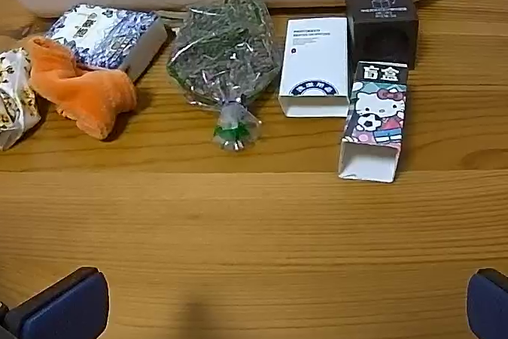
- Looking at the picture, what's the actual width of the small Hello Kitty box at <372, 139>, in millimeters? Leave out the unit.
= 23
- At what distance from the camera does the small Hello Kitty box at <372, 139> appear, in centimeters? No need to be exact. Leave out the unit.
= 22
